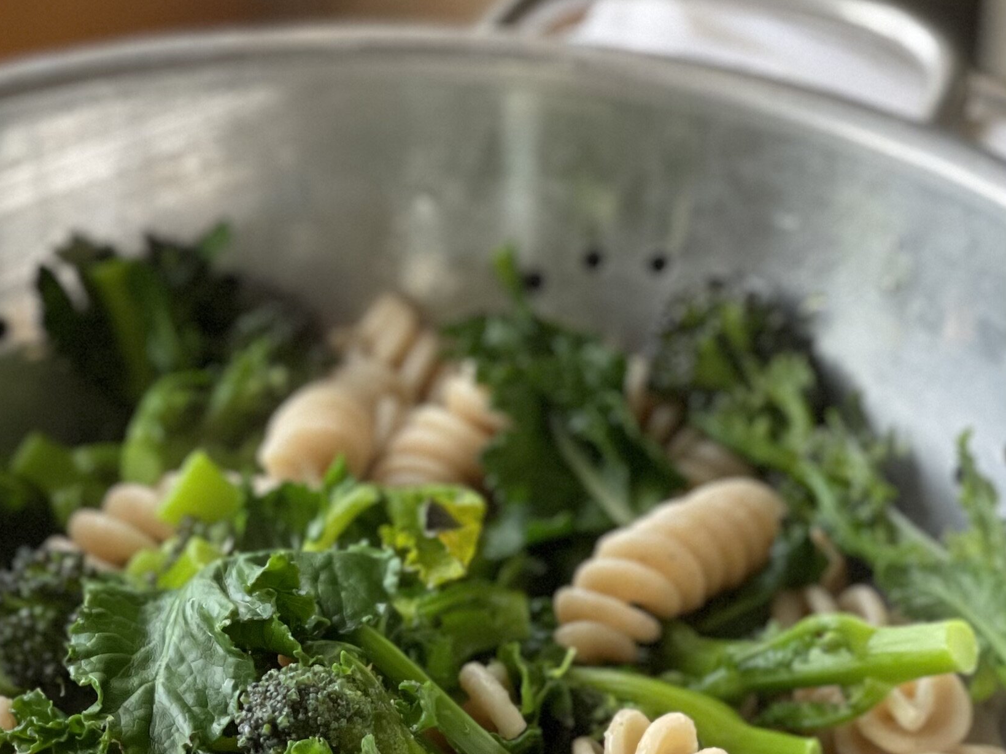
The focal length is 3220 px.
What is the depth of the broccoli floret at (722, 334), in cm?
62.8
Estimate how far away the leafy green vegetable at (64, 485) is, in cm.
62.9
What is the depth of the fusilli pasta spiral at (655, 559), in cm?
58.1
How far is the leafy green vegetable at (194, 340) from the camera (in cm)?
64.9
